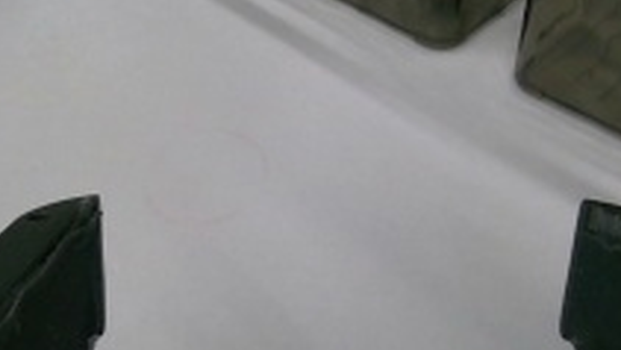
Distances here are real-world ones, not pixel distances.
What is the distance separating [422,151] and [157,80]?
10.1 cm

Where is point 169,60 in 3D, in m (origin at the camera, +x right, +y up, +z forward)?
(-0.054, 0.044, 0.241)

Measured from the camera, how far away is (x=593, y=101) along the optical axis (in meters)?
0.194

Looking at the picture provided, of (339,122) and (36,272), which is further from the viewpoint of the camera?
(339,122)

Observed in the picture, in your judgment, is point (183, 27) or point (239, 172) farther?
point (183, 27)

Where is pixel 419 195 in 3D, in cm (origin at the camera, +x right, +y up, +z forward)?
(3.1, -0.6, 18.7)

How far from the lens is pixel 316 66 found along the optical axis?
230 mm

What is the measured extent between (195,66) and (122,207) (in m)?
0.068

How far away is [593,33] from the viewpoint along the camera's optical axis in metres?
0.181

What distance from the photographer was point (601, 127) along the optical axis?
0.651ft

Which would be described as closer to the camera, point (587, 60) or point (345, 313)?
point (345, 313)

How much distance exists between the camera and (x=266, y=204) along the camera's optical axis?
0.623ft

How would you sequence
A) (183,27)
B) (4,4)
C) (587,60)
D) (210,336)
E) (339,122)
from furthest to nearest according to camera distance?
(4,4)
(183,27)
(339,122)
(587,60)
(210,336)

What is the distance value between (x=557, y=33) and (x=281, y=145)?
0.289ft

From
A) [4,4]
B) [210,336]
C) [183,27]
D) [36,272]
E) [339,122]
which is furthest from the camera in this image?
[4,4]

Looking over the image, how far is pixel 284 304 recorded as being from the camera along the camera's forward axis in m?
0.167

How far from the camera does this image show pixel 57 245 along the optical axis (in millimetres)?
77

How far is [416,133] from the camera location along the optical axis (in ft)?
0.667

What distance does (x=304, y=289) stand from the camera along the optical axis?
170 millimetres

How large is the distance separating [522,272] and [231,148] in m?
0.095

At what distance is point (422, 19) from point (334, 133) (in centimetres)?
5.4

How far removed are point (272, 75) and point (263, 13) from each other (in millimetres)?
38

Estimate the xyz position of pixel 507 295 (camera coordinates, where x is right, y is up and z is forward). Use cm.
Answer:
(4.9, -3.0, 16.4)
